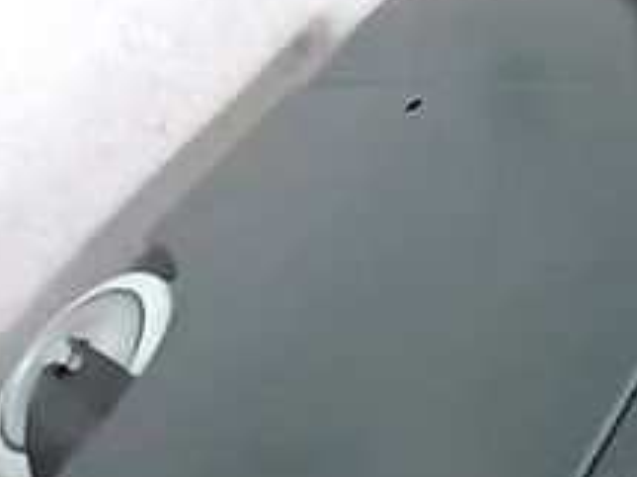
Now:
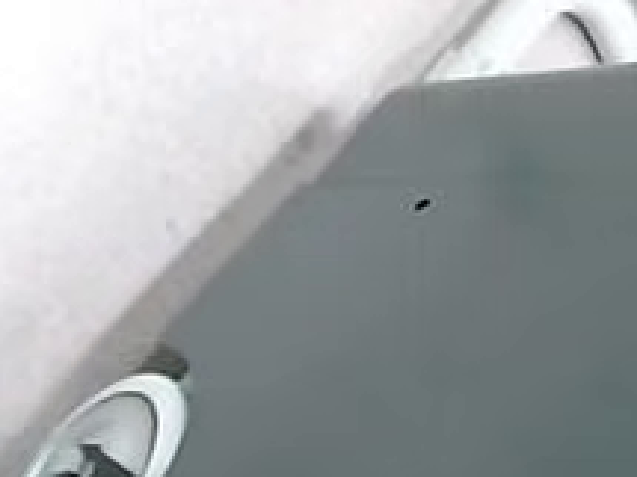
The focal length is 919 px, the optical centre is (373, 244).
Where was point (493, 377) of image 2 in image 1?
[470, 273]
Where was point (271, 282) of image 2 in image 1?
[258, 183]
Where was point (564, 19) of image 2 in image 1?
out of view
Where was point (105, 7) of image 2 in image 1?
out of view
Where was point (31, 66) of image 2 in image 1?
out of view
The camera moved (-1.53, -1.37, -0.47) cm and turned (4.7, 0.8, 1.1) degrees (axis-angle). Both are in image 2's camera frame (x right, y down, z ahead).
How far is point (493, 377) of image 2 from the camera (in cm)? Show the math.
Match in image 1: (470, 273)
Lens distortion: small
Corrected for the turn = (470, 273) rotated by (-4.7, -0.8, -1.1) degrees = (459, 347)
Parallax in x = 459 - 493 = -34 px
Pixels from centre = 459 - 373 = 86 px
Depth = (focal length * move right - pixels from centre * move ahead) / parallax = (919 * (-1.53) - 86 * (-0.47)) / (-34) = (-1406.07 - (-40.42)) / (-34) = -1365.65 / (-34) = 40.2 cm
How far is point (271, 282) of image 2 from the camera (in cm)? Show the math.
Match in image 1: (258, 183)
Lens distortion: small
Corrected for the turn = (258, 183) rotated by (-4.7, -0.8, -1.1) degrees = (245, 261)
Parallax in x = 245 - 271 = -26 px
Pixels from centre = 245 - 373 = -128 px
Depth = (focal length * move right - pixels from centre * move ahead) / parallax = (919 * (-1.53) - (-128) * (-0.47)) / (-26) = (-1406.07 - 60.16) / (-26) = -1466.23 / (-26) = 56.4 cm
